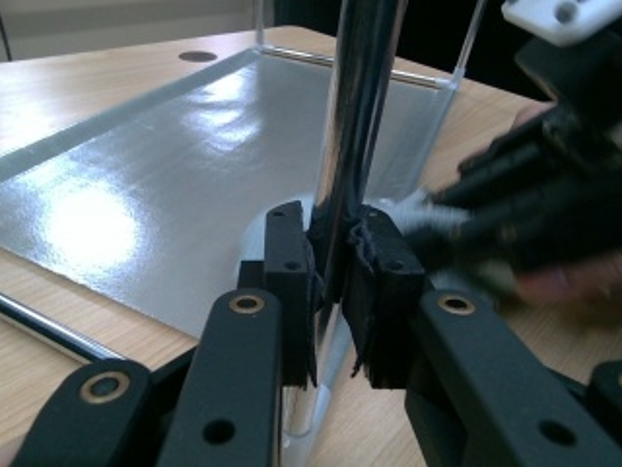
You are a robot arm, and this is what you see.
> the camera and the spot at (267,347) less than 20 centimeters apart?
Yes
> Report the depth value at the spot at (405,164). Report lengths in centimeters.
34.5
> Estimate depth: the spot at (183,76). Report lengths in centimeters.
47.0
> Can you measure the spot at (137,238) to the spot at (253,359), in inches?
7.9
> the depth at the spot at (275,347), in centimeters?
6.3
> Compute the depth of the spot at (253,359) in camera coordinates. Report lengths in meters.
0.060
